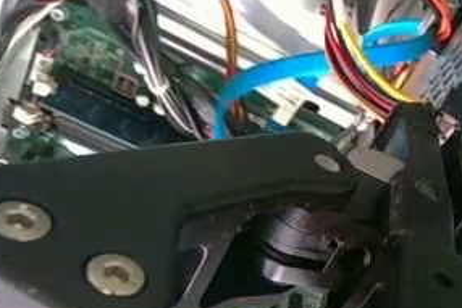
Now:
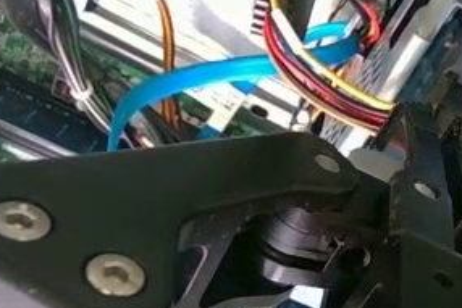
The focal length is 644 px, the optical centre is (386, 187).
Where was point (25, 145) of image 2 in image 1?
[83, 140]
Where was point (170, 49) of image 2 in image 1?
[233, 47]
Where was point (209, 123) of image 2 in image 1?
[274, 118]
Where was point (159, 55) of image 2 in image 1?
[219, 53]
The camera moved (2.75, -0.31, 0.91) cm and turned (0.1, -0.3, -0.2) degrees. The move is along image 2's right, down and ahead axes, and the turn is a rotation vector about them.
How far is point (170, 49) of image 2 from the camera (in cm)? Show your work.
Same point in image 1: (233, 47)
Lens distortion: small
With the camera's turn undone = (233, 47) rotated by (-0.1, 0.3, 0.2) degrees = (237, 48)
Shift in x = 237 − 170 = 67 px
Pixels from centre = 237 − 386 = -149 px
Depth = (focal length × move right − pixels from centre × move ahead) ÷ shift = (644 × 2.75 − (-149) × 0.91) ÷ 67 = (1771 − (-135.59)) ÷ 67 = 1906.59 ÷ 67 = 28.5 cm
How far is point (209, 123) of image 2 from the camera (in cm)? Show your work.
Same point in image 1: (274, 118)
Lens distortion: small
With the camera's turn undone = (274, 118) rotated by (-0.1, 0.3, 0.2) degrees = (278, 119)
Shift in x = 278 − 209 = 69 px
Pixels from centre = 278 − 386 = -108 px
Depth = (focal length × move right − pixels from centre × move ahead) ÷ shift = (644 × 2.75 − (-108) × 0.91) ÷ 69 = (1771 − (-98.28)) ÷ 69 = 1869.28 ÷ 69 = 27.1 cm
